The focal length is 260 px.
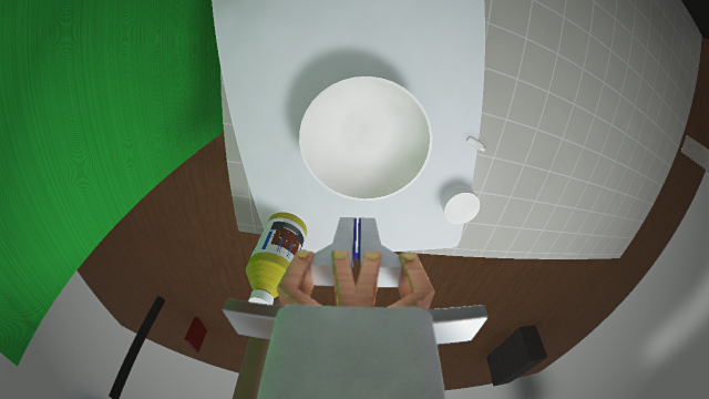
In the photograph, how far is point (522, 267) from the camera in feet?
5.340

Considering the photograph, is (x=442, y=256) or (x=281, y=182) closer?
(x=281, y=182)

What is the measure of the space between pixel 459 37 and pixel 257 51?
0.246 m

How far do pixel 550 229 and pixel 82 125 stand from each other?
35.77 inches

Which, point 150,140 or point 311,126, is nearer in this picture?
point 311,126

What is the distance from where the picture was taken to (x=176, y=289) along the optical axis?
6.634ft

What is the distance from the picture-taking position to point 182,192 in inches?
53.91

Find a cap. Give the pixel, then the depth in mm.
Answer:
(460, 203), 341 mm

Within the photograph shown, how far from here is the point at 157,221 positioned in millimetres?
1523

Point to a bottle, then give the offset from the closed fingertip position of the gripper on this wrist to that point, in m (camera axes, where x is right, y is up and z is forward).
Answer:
(274, 255), offset (-0.106, -0.059, 0.187)

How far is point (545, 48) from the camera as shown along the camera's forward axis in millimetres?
233

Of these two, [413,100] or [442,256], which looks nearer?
[413,100]

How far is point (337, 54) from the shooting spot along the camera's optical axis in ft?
0.877

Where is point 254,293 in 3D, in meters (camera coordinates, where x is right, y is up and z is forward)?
(-0.124, -0.116, 0.286)

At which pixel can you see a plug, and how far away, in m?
(475, 143), 0.313 m

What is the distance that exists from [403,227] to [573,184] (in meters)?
0.329

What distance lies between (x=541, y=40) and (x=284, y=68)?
1.119ft

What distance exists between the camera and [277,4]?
0.232m

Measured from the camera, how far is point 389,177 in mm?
327

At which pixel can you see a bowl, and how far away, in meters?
[366, 139], 0.321 meters

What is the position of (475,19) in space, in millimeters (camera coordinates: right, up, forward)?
(146, 216, 229)
